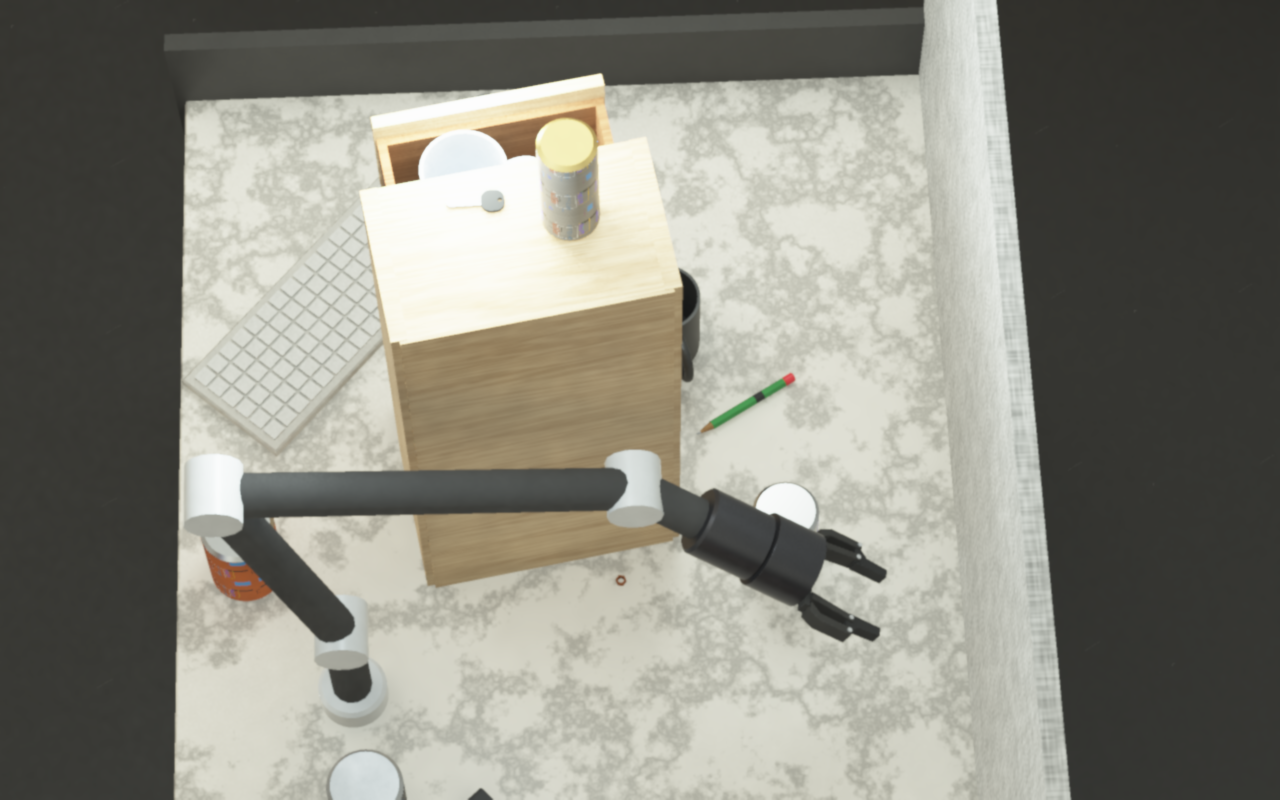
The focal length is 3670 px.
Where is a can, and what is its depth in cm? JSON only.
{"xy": [568, 179], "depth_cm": 313.2}
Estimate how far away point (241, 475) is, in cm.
319.6
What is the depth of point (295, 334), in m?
3.803
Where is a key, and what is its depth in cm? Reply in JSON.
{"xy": [485, 201], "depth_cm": 325.3}
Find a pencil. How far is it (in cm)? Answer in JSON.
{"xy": [749, 403], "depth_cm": 377.5}
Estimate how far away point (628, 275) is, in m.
3.224
